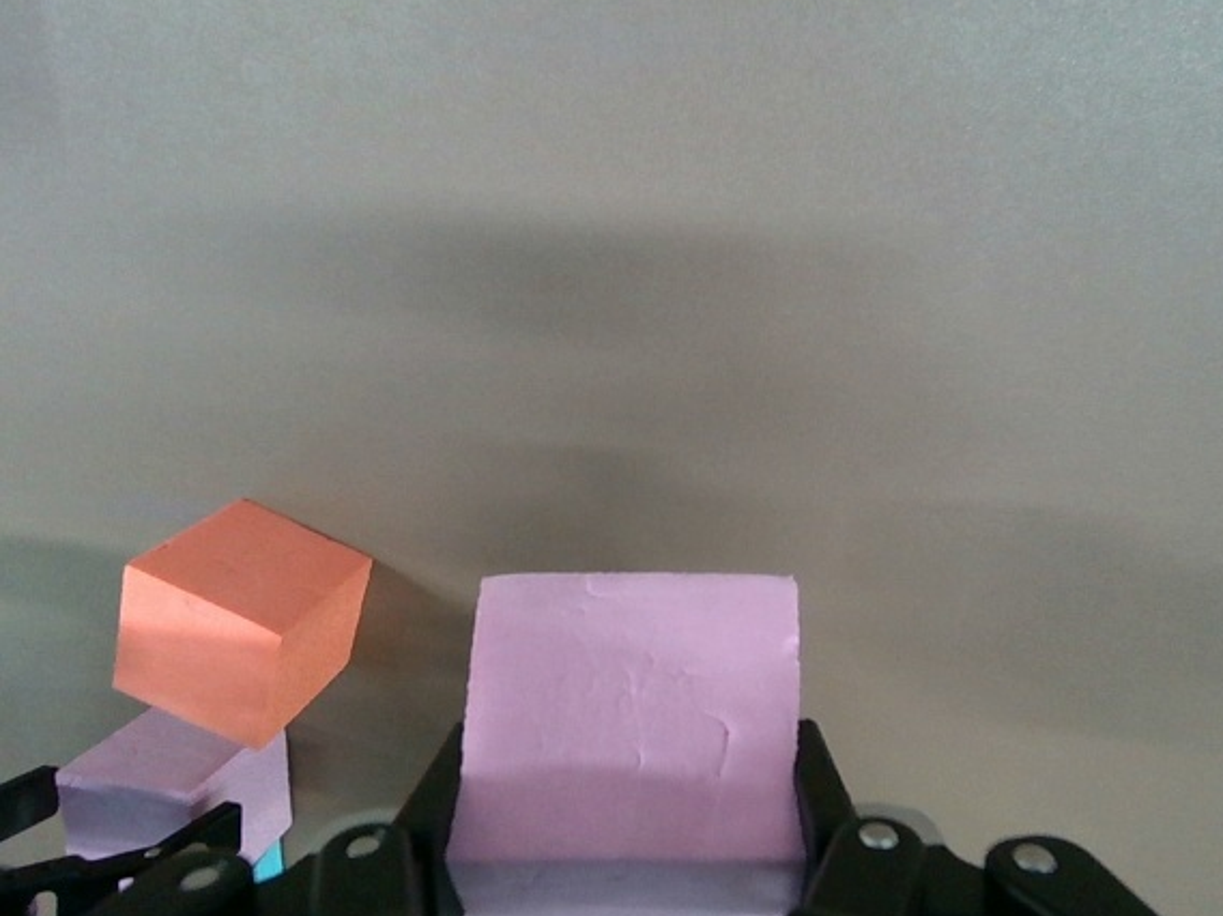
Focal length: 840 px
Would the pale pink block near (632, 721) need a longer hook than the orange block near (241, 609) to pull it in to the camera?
no
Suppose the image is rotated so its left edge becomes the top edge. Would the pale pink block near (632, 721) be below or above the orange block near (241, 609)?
below
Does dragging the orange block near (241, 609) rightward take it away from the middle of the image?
no
